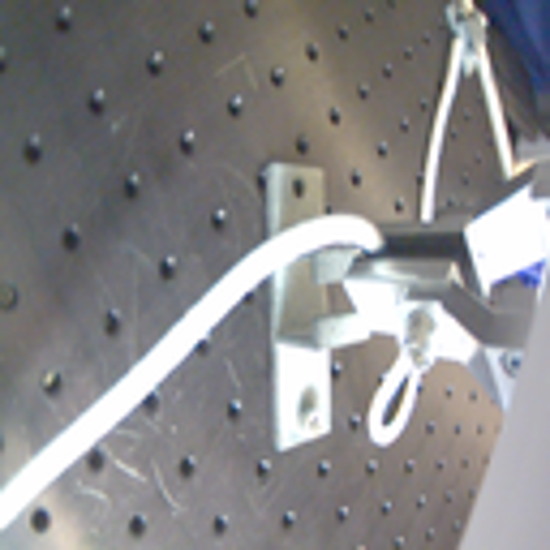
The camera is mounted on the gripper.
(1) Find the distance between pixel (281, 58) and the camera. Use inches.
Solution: 7.3 inches.
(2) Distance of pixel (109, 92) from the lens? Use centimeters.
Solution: 14.1 centimeters.
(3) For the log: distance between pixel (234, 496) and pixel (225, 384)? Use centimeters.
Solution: 3.5 centimeters.
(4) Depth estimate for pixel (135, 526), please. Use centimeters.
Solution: 14.6 centimeters.
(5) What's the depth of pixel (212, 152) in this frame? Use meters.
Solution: 0.166 meters.
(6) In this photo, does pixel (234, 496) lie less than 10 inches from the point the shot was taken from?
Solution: Yes.
